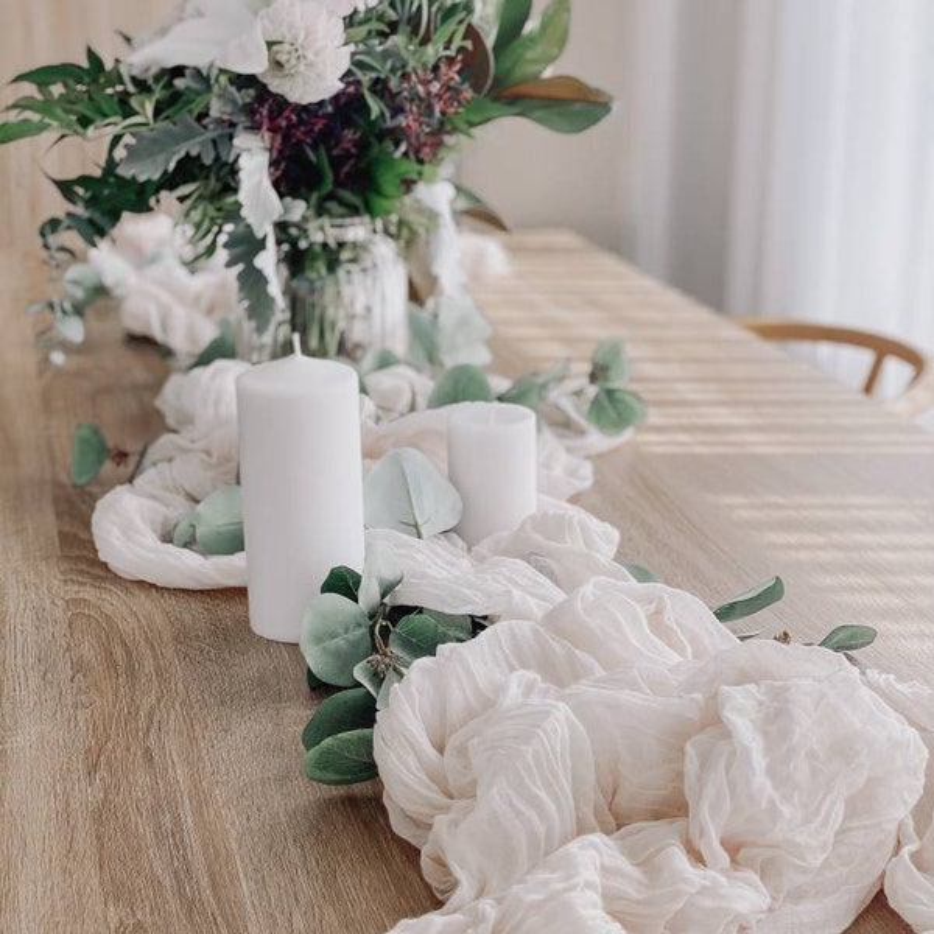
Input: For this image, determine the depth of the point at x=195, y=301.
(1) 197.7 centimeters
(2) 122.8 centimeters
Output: 1
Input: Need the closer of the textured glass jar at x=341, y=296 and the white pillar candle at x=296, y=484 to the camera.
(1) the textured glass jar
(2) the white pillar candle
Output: 2
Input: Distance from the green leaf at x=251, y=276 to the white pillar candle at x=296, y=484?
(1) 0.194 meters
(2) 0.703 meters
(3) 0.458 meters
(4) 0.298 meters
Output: 4
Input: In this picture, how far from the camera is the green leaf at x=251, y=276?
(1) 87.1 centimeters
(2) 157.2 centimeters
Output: 2
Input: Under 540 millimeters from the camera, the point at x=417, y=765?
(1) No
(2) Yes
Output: 1
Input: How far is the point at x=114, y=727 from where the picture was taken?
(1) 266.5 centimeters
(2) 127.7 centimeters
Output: 2
